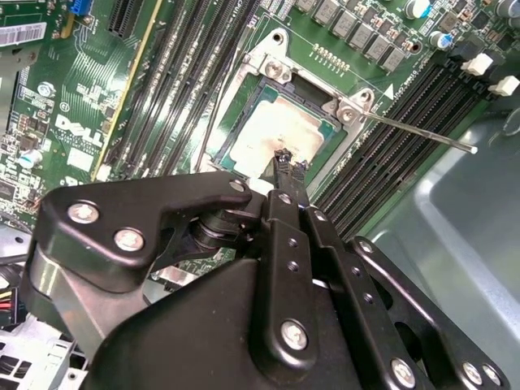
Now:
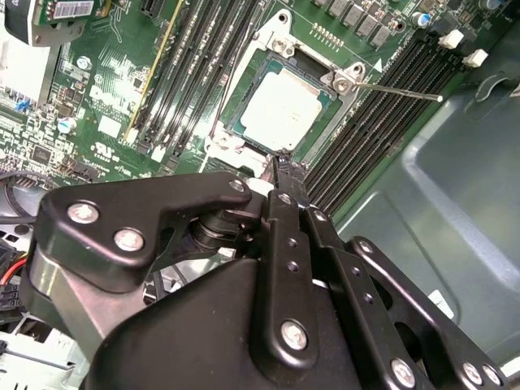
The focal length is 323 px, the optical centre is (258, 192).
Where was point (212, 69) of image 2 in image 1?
[196, 96]
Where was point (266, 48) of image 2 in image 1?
[259, 73]
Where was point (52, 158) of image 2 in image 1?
[17, 194]
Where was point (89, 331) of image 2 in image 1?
on the gripper
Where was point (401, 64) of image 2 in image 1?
[417, 91]
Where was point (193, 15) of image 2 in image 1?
[172, 34]
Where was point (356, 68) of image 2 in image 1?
[363, 95]
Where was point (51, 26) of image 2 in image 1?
out of view
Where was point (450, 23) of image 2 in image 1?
[476, 45]
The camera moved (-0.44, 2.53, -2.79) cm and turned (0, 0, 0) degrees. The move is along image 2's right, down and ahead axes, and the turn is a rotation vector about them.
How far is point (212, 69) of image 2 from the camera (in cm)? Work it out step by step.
Match in image 1: (196, 96)
Lens distortion: small
Without the rotation = (196, 96) rotated by (0, 0, 0) degrees = (196, 96)
Disparity in y = 96 - 69 = 27 px
Pixels from centre = 96 - 192 = -96 px
Depth = (focal length * move down - pixels from centre * move ahead) / disparity = (323 * 2.53 - (-96) * (-2.79)) / 27 = (817.19 - 267.84) / 27 = 549.35 / 27 = 20.3 cm
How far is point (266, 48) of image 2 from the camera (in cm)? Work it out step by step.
Match in image 1: (259, 73)
Lens distortion: small
Without the rotation = (259, 73) rotated by (0, 0, 0) degrees = (259, 73)
Disparity in y = 73 - 48 = 25 px
Pixels from centre = 73 - 192 = -119 px
Depth = (focal length * move down - pixels from centre * move ahead) / disparity = (323 * 2.53 - (-119) * (-2.79)) / 25 = (817.19 - 332.01) / 25 = 485.18 / 25 = 19.4 cm
